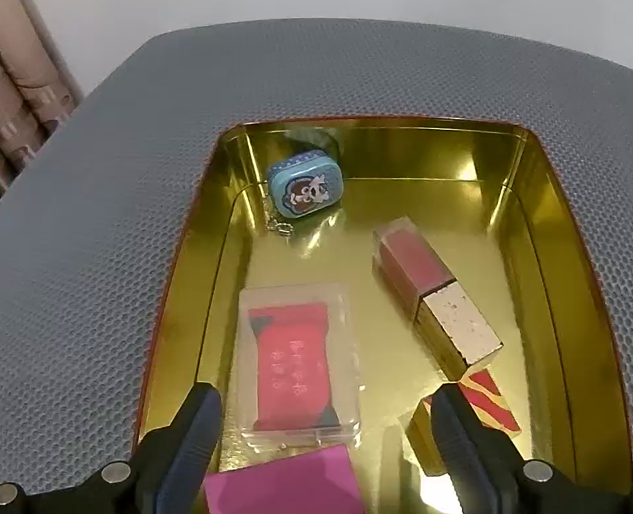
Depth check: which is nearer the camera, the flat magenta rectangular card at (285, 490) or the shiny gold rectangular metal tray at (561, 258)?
The flat magenta rectangular card.
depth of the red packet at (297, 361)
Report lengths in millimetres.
166 millimetres or so.
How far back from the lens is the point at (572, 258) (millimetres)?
Looks like 153 millimetres.
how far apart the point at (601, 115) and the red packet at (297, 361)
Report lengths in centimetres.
Best guess: 30.5 centimetres.
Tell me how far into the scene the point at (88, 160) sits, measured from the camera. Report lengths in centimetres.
The point at (88, 160) sits about 31.3 centimetres away.
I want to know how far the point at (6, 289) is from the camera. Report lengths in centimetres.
Maybe 24.4 centimetres.
